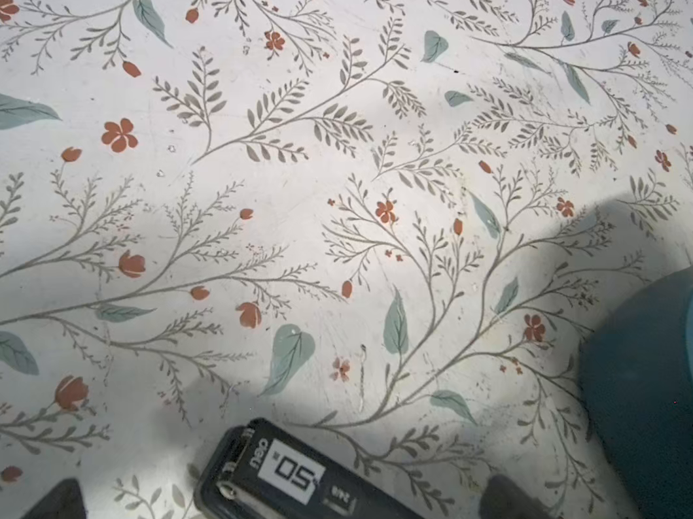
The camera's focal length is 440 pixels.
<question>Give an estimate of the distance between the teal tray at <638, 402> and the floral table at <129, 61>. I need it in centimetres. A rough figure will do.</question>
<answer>~29 centimetres</answer>
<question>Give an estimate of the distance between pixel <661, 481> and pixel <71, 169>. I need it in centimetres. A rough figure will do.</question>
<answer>~31 centimetres</answer>
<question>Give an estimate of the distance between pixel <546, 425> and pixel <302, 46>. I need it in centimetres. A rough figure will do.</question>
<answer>~24 centimetres</answer>
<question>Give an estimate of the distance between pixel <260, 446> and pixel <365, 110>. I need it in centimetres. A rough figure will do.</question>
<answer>~19 centimetres</answer>
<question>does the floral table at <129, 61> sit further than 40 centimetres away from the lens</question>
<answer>no</answer>
